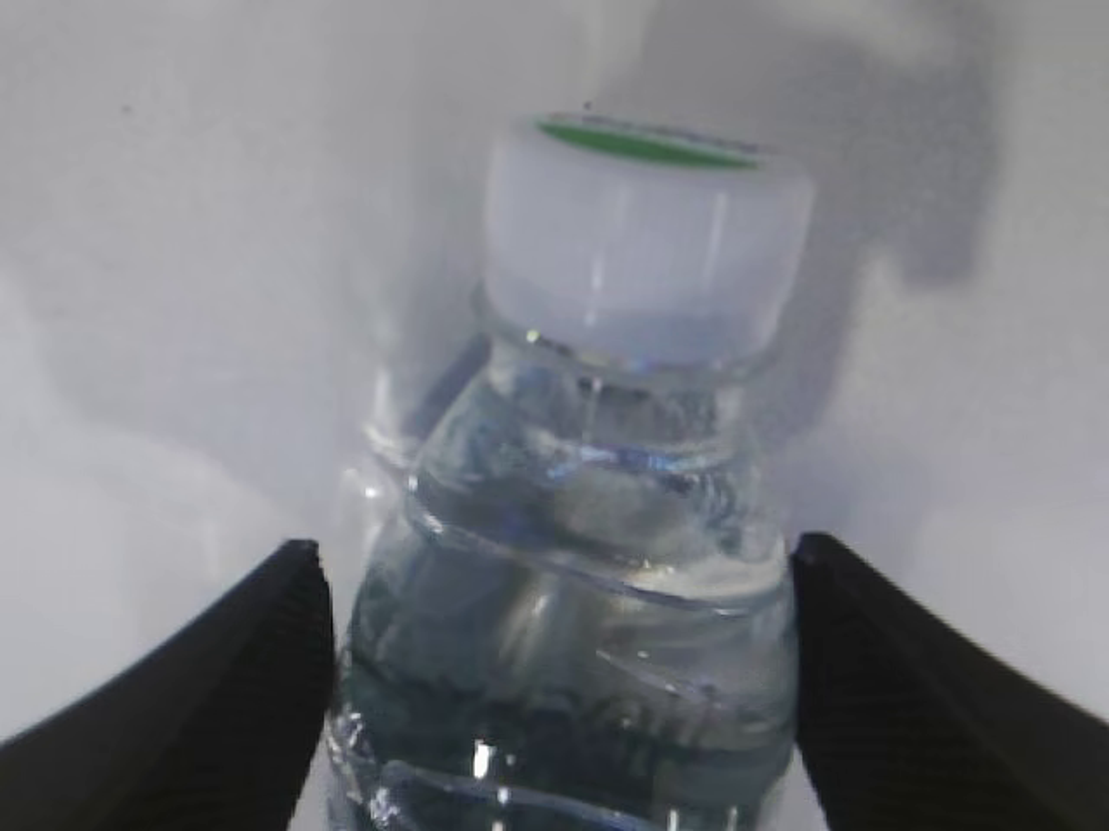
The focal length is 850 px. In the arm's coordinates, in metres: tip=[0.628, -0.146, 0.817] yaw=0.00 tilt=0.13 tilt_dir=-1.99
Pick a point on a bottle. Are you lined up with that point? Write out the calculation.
Bottle: pixel (567, 657)
Where the gripper would land: (549, 560)
Offset right in the image ≈ 0.003 m
Offset up in the image ≈ 0.008 m, ignoring height (the point only appears below the landing spot because of the viewpoint)
Image right, in the arm's axes = (cos(yaw), sin(yaw)) = (cos(0.00), sin(0.00)) = (1.000, 0.000)
Image up, in the arm's axes = (-sin(yaw), cos(yaw)) = (0.000, 1.000)
Move = offset right × image right + offset up × image up = 0.003 × (1.000, 0.000) + 0.008 × (0.000, 1.000) = (0.003, 0.008) m
Goal = tip + move = (0.628, -0.146) + (0.003, 0.008) = (0.631, -0.138) m
Distance to move = √(0.003² + 0.008²) = 0.009 m
Lined up (within 0.02 m)? 0.009 < 0.02, so yes
